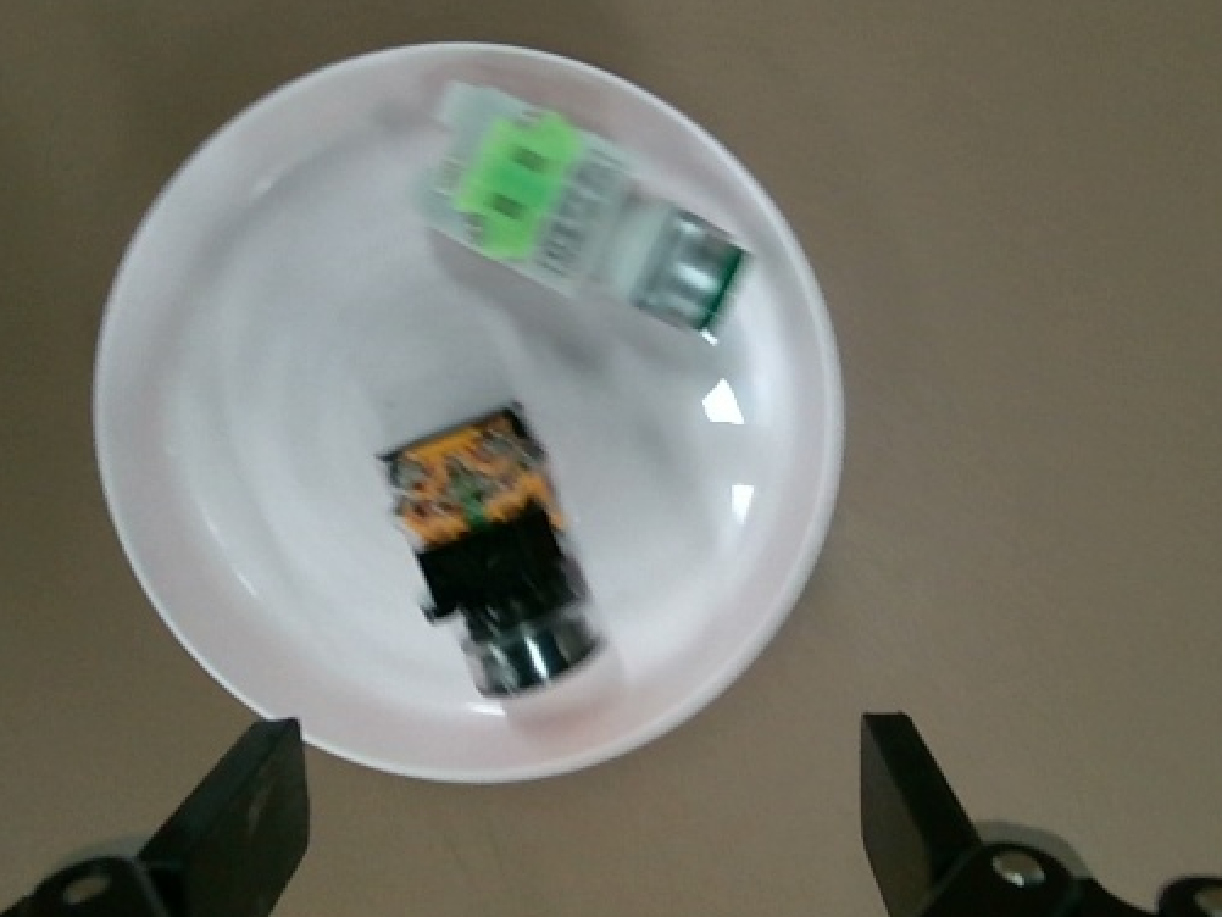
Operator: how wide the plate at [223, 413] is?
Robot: 7.3 in
